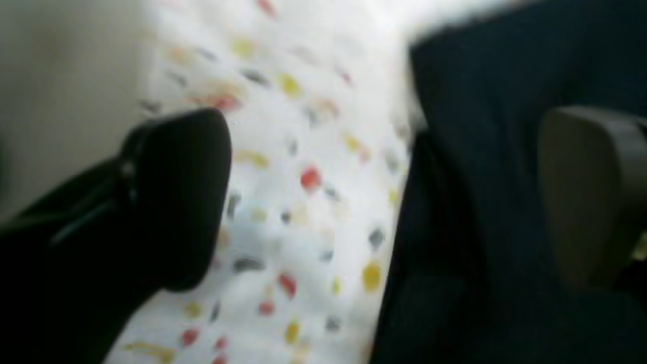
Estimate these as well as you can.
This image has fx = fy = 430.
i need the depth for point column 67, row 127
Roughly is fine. It's about 0.29 m away.
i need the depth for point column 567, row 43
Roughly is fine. It's about 0.18 m away.
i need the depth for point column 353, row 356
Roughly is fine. It's about 0.23 m away.
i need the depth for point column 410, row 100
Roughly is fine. It's about 0.22 m away.
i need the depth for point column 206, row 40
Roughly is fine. It's about 0.25 m away.
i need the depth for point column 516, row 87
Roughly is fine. It's about 0.19 m away.
